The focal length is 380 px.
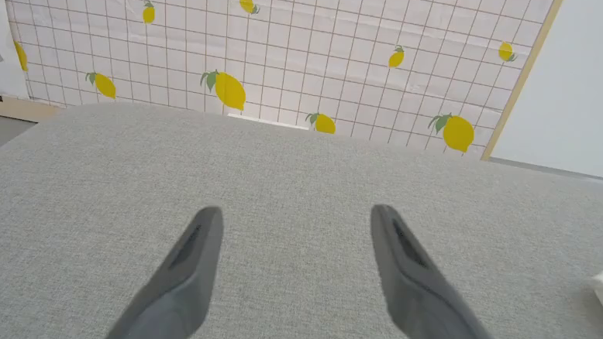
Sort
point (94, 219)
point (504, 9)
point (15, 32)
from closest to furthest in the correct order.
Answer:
point (94, 219) → point (504, 9) → point (15, 32)

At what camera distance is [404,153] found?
462 millimetres

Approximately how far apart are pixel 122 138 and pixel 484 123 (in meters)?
0.879

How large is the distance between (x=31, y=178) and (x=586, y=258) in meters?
0.481

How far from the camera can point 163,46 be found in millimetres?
960

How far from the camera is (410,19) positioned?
0.883 metres

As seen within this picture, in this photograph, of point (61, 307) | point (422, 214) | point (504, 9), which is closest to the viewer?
point (61, 307)

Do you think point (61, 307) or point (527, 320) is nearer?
point (61, 307)

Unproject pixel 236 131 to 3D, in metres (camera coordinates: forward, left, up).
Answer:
(0.448, 0.076, 0.045)

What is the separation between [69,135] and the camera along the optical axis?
38.8 centimetres

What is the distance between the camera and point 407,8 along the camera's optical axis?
873mm

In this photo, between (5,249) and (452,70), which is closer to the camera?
(5,249)

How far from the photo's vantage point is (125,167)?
346mm

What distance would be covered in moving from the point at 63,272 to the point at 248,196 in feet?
0.500

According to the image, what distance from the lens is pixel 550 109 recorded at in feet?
3.694

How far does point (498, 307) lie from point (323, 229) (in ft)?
0.447

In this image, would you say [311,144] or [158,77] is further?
[158,77]

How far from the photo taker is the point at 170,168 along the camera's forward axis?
357mm

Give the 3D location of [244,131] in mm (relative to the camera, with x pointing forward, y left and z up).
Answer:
(447, 67, 44)

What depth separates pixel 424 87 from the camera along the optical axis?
955mm

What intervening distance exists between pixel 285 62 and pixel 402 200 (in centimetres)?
67.1

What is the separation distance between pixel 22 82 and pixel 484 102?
1237 millimetres

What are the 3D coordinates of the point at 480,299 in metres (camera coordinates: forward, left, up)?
(0.270, -0.126, -0.092)
